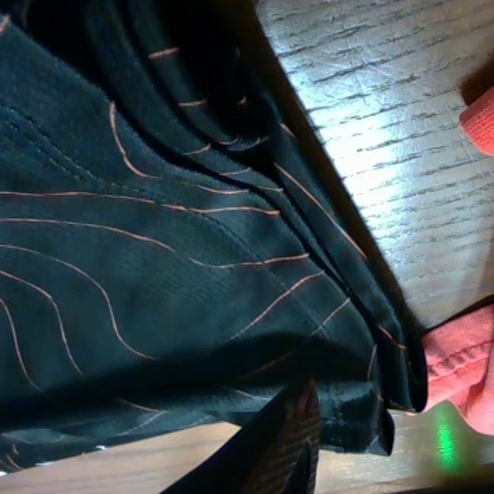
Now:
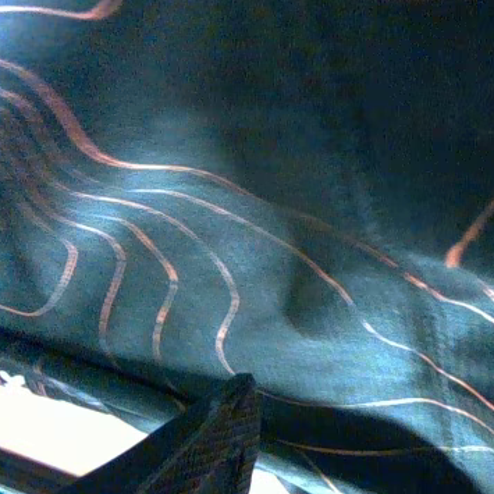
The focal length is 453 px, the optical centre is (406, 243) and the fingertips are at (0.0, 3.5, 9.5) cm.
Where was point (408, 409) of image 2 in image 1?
[271, 316]
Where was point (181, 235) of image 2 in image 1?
[28, 257]
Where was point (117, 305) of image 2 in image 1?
[23, 347]
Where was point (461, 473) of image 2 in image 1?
[335, 343]
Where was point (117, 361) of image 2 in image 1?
[53, 393]
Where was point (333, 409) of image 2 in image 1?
[229, 344]
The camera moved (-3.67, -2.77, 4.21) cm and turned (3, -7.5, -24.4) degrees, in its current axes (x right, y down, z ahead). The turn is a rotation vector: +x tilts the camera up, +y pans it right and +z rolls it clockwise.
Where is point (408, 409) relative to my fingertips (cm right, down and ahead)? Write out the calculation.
Match in image 1: (271, 316)
Lens distortion: small
Corrected for the turn = (271, 316) rotated by (-3, 7.5, 24.4) degrees = (309, 288)
Disparity in y = 288 - 409 = -121 px
Pixels from centre = 288 - 243 = 45 px
Depth = (focal length · move down - pixels from centre · move ahead) / disparity = (453 · (-2.77) - 45 · 4.21) / (-121) = (-1254.81 - 189.45) / (-121) = -1444.26 / (-121) = 11.9 cm
Right of the camera = (x - centre x) · depth / focal length = (408 - 406) · 11.9 / 453 = 0.1 cm
Down from the camera = (y - centre y) · depth / focal length = (409 - 243) · 11.9 / 453 = 4.4 cm
From the fingertips = (right, down, depth) - fingertips = (0.1, 4.4, 11.9) - (0.0, 3.5, 9.5) = (0.1, 0.9, 2.4) cm
Is that point where the fingertips would close? no
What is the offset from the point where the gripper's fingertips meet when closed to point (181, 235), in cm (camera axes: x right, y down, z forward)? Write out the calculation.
Match in image 1: (28, 257)
Lens distortion: small
Corrected for the turn = (28, 257) rotated by (-3, 7.5, 24.4) degrees = (139, 147)
Disparity in y = 147 - 235 = -88 px
Pixels from centre = 147 - 243 = -96 px
Depth = (focal length · move down - pixels from centre · move ahead) / disparity = (453 · (-2.77) - (-96) · 4.21) / (-88) = (-1254.81 - (-404.16)) / (-88) = -850.65 / (-88) = 9.7 cm
Right of the camera = (x - centre x) · depth / focal length = (181 - 406) · 9.7 / 453 = -4.8 cm
Down from the camera = (y - centre y) · depth / focal length = (235 - 243) · 9.7 / 453 = -0.2 cm
From the fingertips = (right, down, depth) - fingertips = (-4.8, -0.2, 9.7) - (0.0, 3.5, 9.5) = (-4.8, -3.7, 0.2) cm
Is that point where the fingertips would close? no
